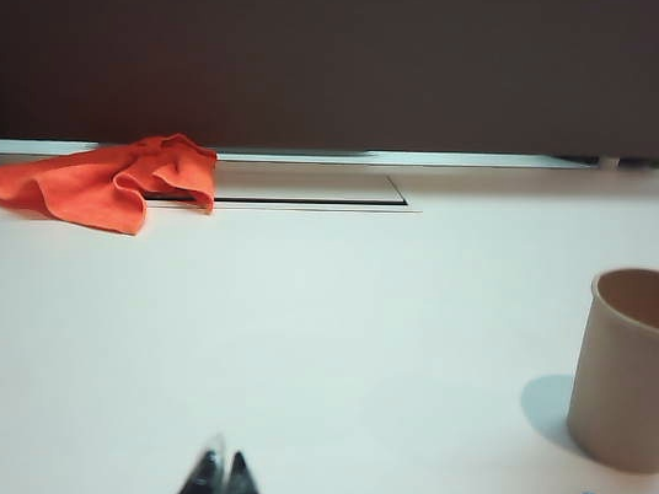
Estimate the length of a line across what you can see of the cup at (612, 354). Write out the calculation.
Actual span ≈ 10.5 cm
Edges: (612, 270), (612, 466)
Span in pixels = 466 - 270 = 196 px
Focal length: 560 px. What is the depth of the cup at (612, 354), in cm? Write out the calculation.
Depth = focal length * actual span / span in pixels = 560 * 10.5 / 196 = 30.0 cm
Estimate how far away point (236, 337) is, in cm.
39.2
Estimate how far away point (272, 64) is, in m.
0.66
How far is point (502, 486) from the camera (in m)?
0.29
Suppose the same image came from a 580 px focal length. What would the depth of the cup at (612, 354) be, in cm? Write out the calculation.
Depth = focal length * actual span / span in pixels = 580 * 10.5 / 196 = 31.1 cm
